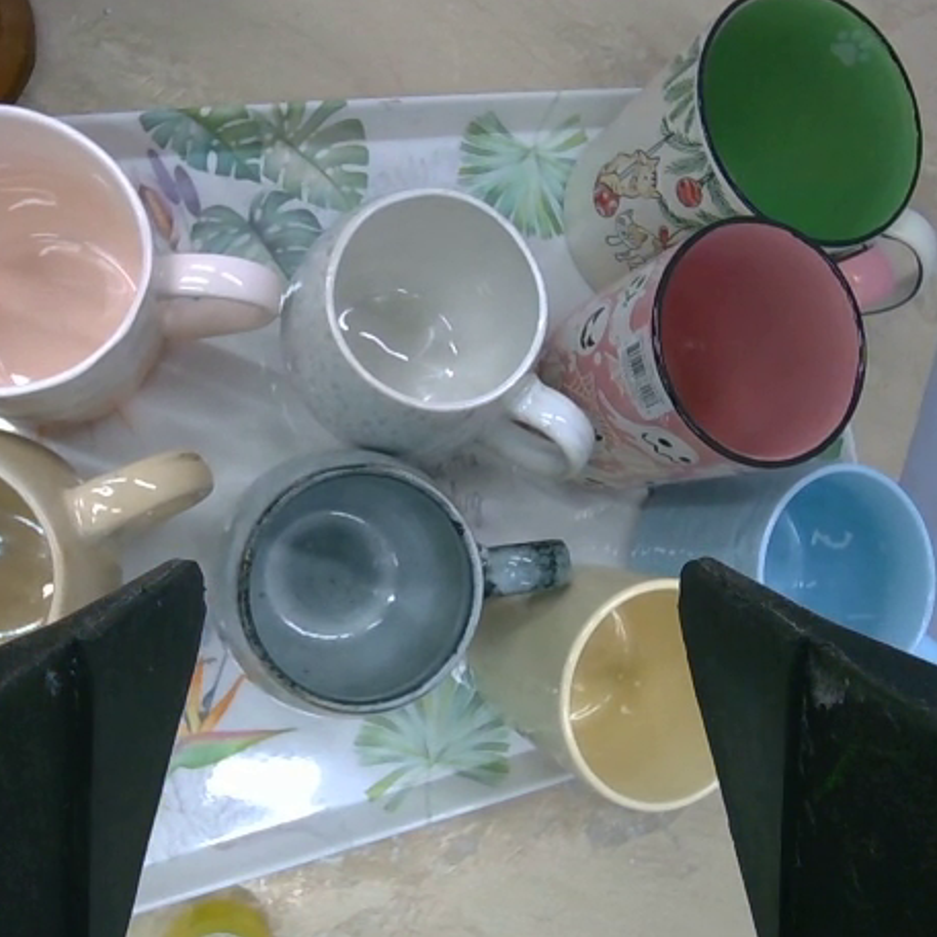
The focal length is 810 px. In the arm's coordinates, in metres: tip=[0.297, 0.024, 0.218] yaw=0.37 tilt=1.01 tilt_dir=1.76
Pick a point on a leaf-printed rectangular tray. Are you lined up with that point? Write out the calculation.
Leaf-printed rectangular tray: at (275, 786)
Where the gripper would land if it went straight down: (316, 567)
Gap right in the image ~ -0.014 m
Gap up in the image ~ -0.090 m
Image right, in the arm's axes = (cos(yaw), sin(yaw)) = (cos(0.37), sin(0.37)) = (0.932, 0.362)
Image up, in the arm's axes = (-sin(yaw), cos(yaw)) = (-0.362, 0.932)
Move = gap right * image right + gap up * image up = -0.014 * (0.932, 0.362) + (-0.090) * (-0.362, 0.932) = (0.020, -0.089) m
New position = tip + move = (0.297, 0.024) + (0.020, -0.089) = (0.317, -0.065) m
Distance to move = sqrt(0.020**2 + (-0.089)**2) = 0.091 m
Lined up (within 0.02 m)? 0.091 >= 0.02, so no
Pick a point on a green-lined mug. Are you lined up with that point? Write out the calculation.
Green-lined mug: at (782, 119)
Where the gripper would land if it went straight down: (316, 567)
Gap right in the image ~ 0.192 m
Gap up in the image ~ 0.195 m
Image right, in the arm's axes = (cos(yaw), sin(yaw)) = (cos(0.37), sin(0.37)) = (0.932, 0.362)
Image up, in the arm's axes = (-sin(yaw), cos(yaw)) = (-0.362, 0.932)
Move = gap right * image right + gap up * image up = 0.192 * (0.932, 0.362) + 0.195 * (-0.362, 0.932) = (0.108, 0.251) m
New position = tip + move = (0.297, 0.024) + (0.108, 0.251) = (0.405, 0.275) m
Distance to move = sqrt(0.108**2 + 0.251**2) = 0.273 m
Lined up (within 0.02 m)? 0.273 >= 0.02, so no
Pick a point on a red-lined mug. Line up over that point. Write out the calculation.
Red-lined mug: at (716, 363)
Where the gripper would land if it went straight down: (316, 567)
Gap right in the image ~ 0.162 m
Gap up in the image ~ 0.086 m
Image right, in the arm's axes = (cos(yaw), sin(yaw)) = (cos(0.37), sin(0.37)) = (0.932, 0.362)
Image up, in the arm's axes = (-sin(yaw), cos(yaw)) = (-0.362, 0.932)
Move = gap right * image right + gap up * image up = 0.162 * (0.932, 0.362) + 0.086 * (-0.362, 0.932) = (0.120, 0.139) m
New position = tip + move = (0.297, 0.024) + (0.120, 0.139) = (0.417, 0.163) m
Distance to move = sqrt(0.120**2 + 0.139**2) = 0.184 m
Already lined up (within 0.02 m)? 0.184 >= 0.02, so no
